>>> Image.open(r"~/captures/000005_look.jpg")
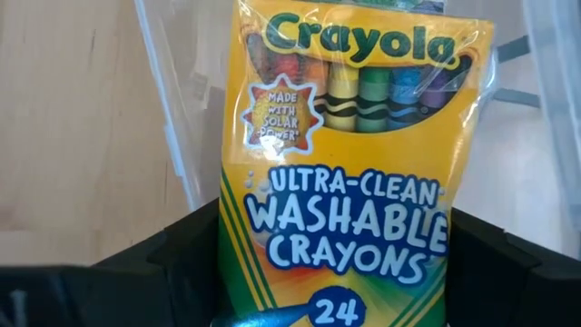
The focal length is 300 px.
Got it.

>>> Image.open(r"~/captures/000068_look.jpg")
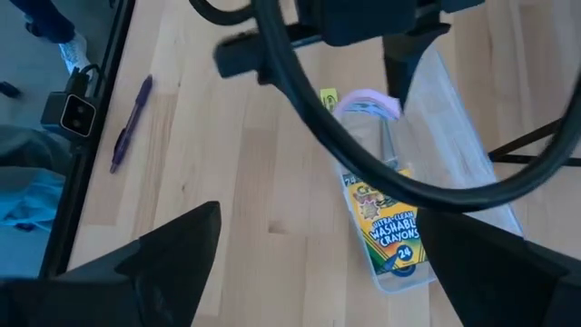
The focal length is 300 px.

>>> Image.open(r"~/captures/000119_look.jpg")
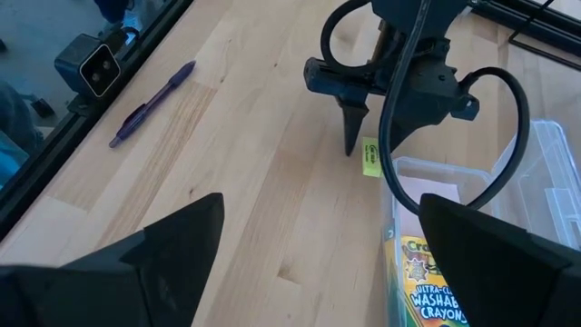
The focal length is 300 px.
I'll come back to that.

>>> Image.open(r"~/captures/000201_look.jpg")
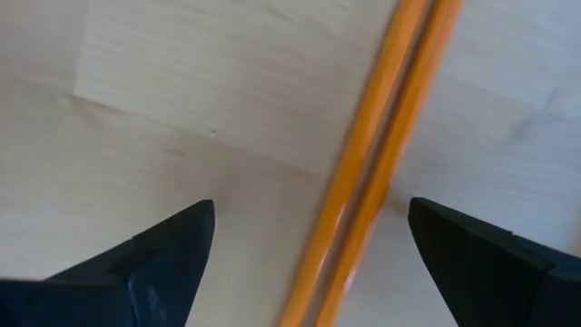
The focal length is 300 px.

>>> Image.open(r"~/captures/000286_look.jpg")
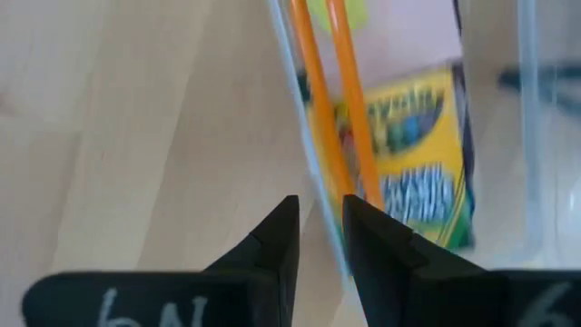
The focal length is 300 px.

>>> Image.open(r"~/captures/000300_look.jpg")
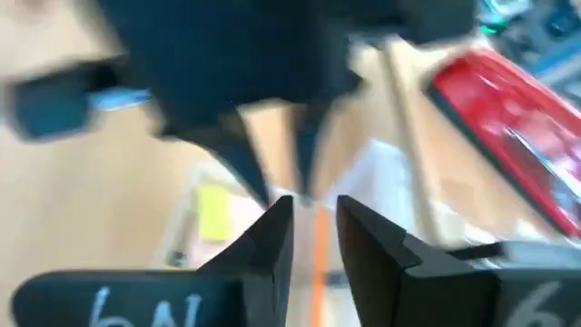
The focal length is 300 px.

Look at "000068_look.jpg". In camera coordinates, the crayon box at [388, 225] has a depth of 31.3 centimetres.
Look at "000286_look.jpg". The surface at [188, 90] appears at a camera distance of 16.3 centimetres.
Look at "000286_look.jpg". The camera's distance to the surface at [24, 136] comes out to 15.4 centimetres.
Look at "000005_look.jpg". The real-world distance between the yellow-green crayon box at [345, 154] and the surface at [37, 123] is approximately 15.0 centimetres.
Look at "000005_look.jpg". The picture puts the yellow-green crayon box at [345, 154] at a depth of 8.0 centimetres.
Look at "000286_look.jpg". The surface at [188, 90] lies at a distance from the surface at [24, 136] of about 8.9 centimetres.
